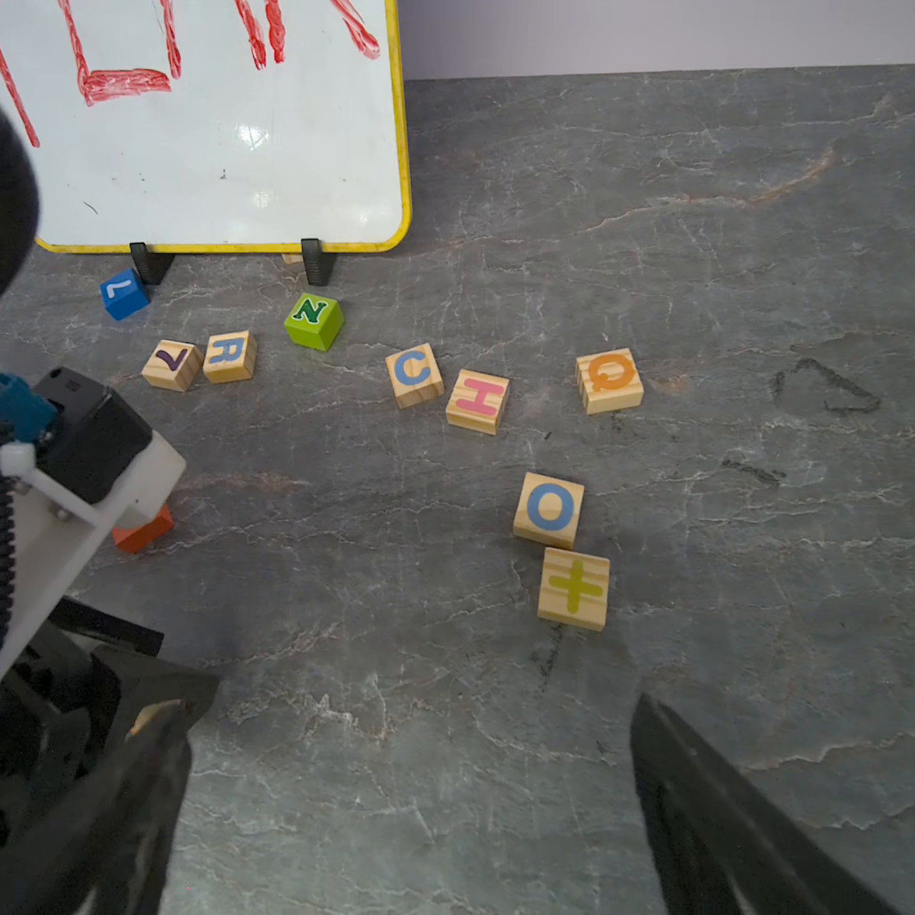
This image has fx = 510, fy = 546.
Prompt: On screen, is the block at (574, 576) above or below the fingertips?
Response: The block at (574, 576) appears above the fingertips in the 2D image.

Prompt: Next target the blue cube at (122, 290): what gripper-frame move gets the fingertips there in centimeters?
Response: 22.6 centimetres left, 1.0 centimetres up and 34.5 centimetres forward from the fingertips.

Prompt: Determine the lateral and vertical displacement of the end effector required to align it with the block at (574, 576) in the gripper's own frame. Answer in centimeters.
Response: The alignment correction needed for the block at (574, 576) in the gripper's own frame is 7.7 centimetres right and 7.1 centimetres down.

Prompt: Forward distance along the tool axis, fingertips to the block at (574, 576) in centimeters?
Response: Something like 12.8 centimetres.

